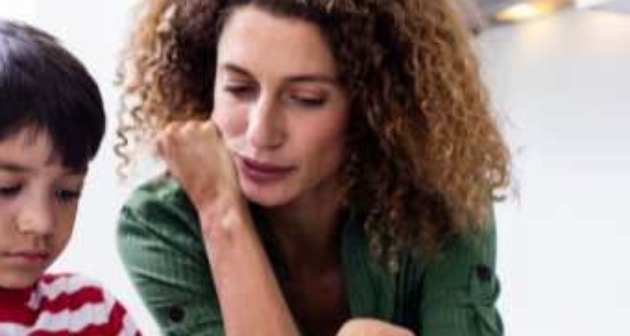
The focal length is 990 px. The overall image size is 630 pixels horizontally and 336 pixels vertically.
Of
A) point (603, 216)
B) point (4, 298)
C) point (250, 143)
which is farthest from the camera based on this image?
point (603, 216)

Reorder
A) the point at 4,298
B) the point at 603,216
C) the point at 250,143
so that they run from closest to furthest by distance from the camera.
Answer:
the point at 4,298 → the point at 250,143 → the point at 603,216

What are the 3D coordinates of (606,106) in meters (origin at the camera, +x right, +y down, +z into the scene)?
(0.57, -0.12, 2.07)

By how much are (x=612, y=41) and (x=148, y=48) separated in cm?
105

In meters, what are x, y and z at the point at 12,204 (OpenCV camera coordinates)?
(-0.29, 0.03, 0.91)

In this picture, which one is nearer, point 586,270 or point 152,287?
point 152,287

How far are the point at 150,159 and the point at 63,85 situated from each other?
47 cm

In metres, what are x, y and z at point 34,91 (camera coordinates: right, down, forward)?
(-0.27, -0.08, 0.94)

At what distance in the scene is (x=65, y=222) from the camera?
95 cm

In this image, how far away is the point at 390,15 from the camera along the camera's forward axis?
126 cm

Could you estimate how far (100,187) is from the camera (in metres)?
2.65

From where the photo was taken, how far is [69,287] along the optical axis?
1020mm

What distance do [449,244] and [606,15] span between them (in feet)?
3.42

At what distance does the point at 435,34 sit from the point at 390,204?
0.23 m

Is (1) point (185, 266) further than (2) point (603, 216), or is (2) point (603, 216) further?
(2) point (603, 216)

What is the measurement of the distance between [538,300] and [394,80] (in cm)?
108

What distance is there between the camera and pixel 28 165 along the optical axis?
3.03ft

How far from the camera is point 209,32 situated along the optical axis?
1.32m

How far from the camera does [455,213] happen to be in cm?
120

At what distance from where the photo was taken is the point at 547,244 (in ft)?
7.11

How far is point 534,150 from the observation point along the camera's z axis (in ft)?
7.23

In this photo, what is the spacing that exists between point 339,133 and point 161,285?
29 centimetres

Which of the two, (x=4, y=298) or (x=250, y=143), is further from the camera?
(x=250, y=143)
